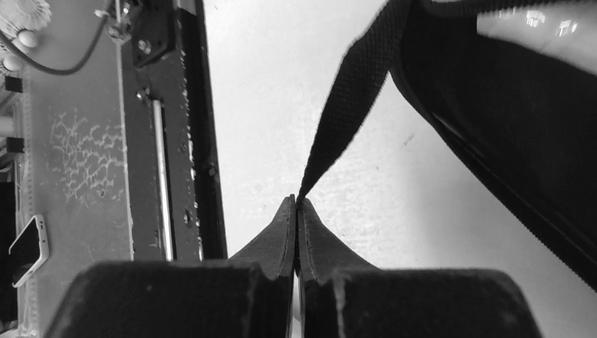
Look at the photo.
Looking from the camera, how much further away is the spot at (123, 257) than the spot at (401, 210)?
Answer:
18.0 cm.
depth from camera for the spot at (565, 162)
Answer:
14.3 cm.
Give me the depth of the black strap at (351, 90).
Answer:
11.9 cm.
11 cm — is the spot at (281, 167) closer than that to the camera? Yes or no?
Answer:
No.
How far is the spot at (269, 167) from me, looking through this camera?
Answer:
24.8 cm.
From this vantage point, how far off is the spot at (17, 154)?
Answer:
59.6 cm.
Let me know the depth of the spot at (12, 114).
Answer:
64.3 cm.
